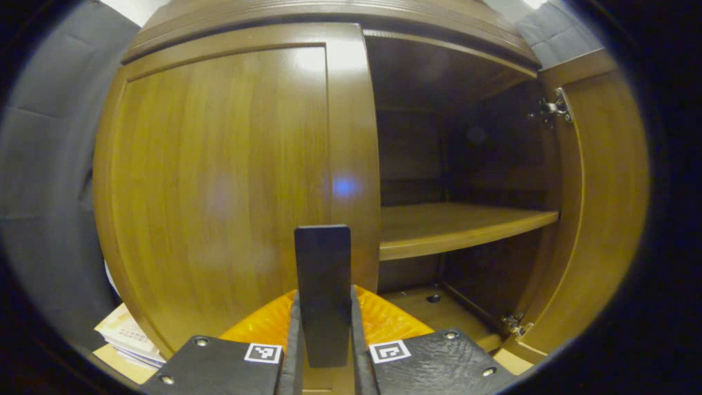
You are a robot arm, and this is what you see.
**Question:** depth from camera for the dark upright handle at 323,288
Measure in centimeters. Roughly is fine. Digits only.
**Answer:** 11

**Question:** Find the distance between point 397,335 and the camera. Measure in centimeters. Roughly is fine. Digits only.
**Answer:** 8

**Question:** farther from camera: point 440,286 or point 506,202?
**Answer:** point 440,286

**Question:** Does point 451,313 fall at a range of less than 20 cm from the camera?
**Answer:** no

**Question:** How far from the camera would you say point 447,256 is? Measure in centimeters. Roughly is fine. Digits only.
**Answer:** 51

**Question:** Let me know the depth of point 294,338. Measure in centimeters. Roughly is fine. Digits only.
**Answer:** 8

